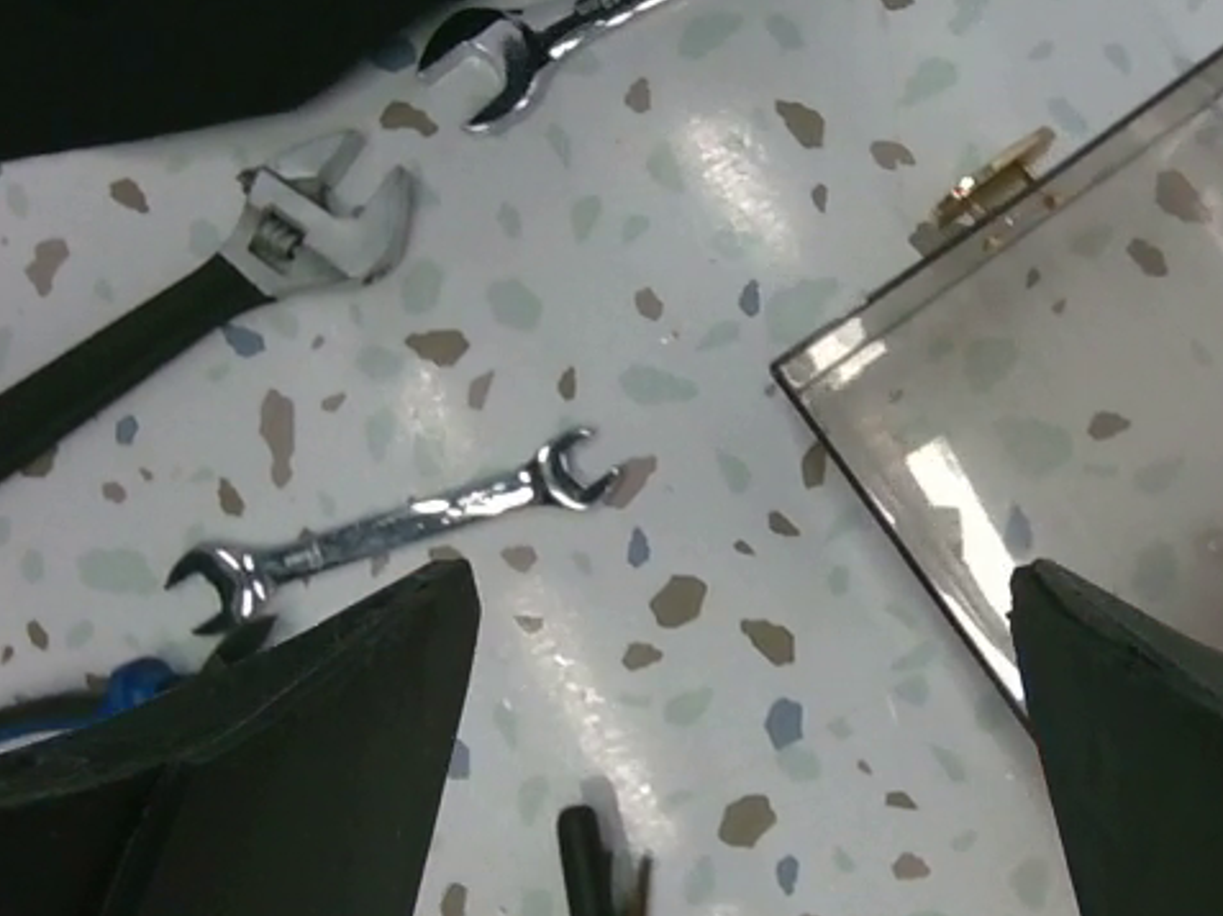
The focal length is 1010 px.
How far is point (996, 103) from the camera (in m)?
0.31
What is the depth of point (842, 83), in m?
0.31
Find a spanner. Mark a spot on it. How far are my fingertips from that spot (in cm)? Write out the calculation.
Where the fingertips would meet: pixel (739, 578), depth ≈ 14.9 cm
Spanner: pixel (247, 576), depth ≈ 32.1 cm
Forward = object depth − fingertip depth = 32.1 − 14.9 = 17.2 cm
Right of the fingertips ≈ -15.9 cm
Down from the fingertips ≈ 2.0 cm
Distance = √(forward² + right² + down²) = √(17.2² + (-15.9)² + 2.0²) = 23.5 cm
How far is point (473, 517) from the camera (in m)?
0.32
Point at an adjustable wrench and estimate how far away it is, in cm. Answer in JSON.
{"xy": [298, 242], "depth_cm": 31.7}
